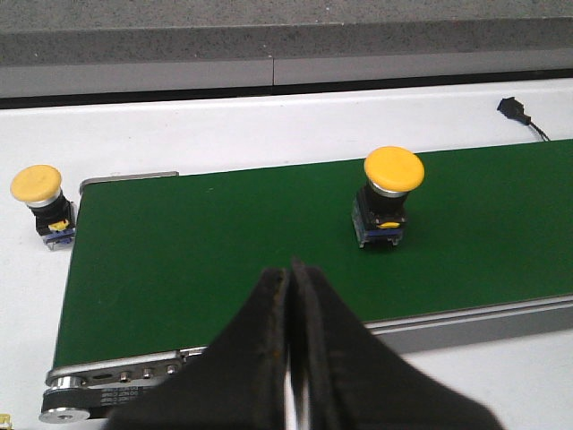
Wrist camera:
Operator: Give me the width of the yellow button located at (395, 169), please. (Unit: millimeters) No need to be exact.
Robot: To fit around the yellow button located at (395, 169), the fingers should spread 39 millimetres.
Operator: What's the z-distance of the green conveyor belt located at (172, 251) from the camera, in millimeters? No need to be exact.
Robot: Measured from the camera, the green conveyor belt located at (172, 251) is 324 millimetres away.
